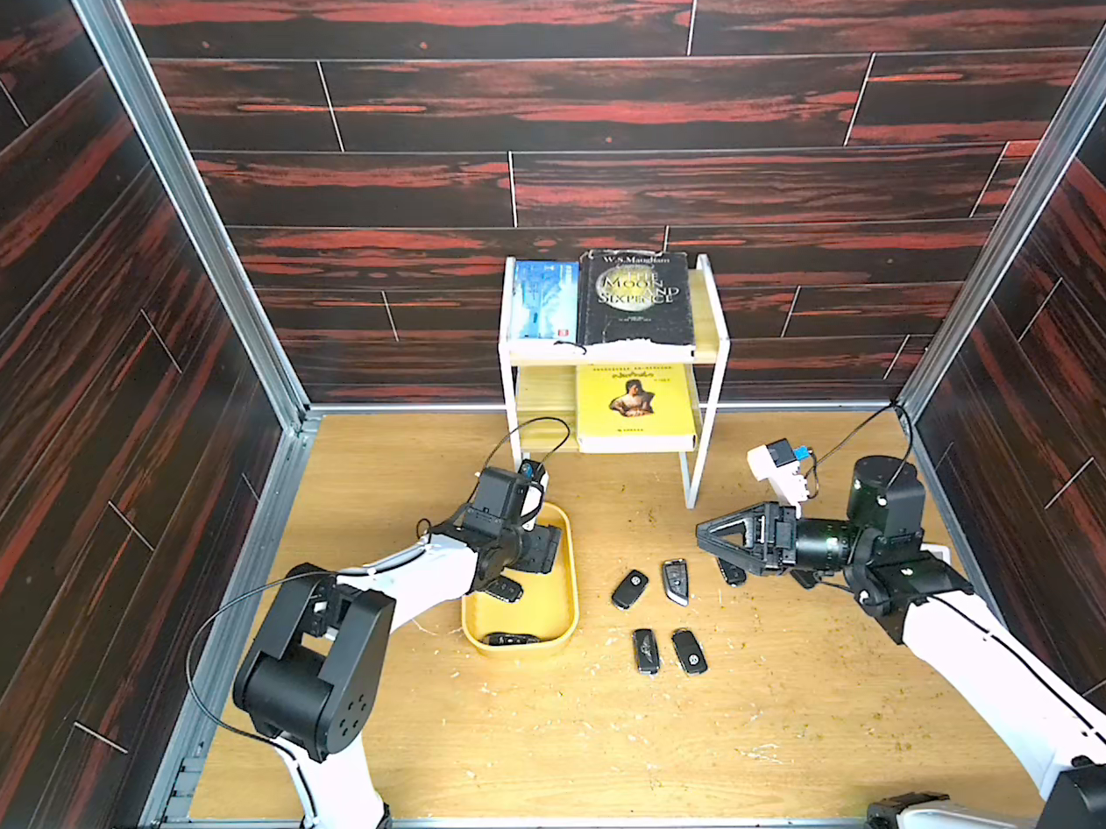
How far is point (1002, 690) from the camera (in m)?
0.493
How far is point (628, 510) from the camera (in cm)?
108.8
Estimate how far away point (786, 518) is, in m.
0.663
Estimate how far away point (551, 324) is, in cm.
85.2
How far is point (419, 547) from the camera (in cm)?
65.3
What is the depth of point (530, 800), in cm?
80.8
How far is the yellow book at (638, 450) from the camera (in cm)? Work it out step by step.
Endpoints: (580, 452), (695, 448)
True span ~ 16.9 cm
Span in pixels = sqrt((695 - 580)**2 + (452 - 448)**2) = 115 px
Focal length ~ 640 px
Depth = focal length * true span / span in pixels = 640 * 16.9 / 115 = 94.1 cm
